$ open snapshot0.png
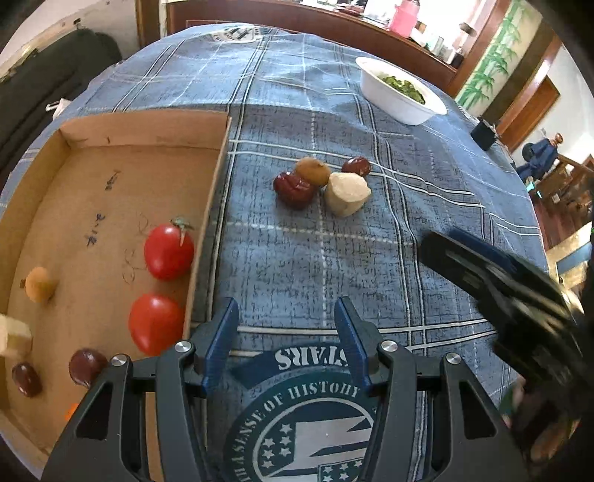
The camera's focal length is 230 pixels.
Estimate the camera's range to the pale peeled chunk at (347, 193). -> 0.156 m
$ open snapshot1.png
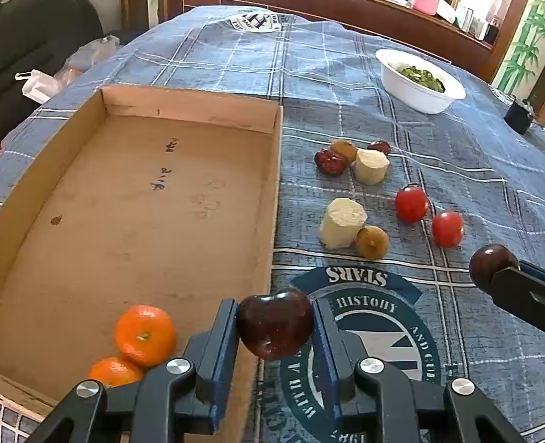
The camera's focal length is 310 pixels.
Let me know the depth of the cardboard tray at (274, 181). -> 0.229 m
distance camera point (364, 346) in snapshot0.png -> 0.077 m
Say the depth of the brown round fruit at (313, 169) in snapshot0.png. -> 0.163 m
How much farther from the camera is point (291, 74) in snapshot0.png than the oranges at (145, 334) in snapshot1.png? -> 0.119 m
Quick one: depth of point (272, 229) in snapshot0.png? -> 0.159 m
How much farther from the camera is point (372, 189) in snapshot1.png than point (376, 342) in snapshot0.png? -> 0.205 m
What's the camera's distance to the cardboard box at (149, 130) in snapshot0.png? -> 0.157 m
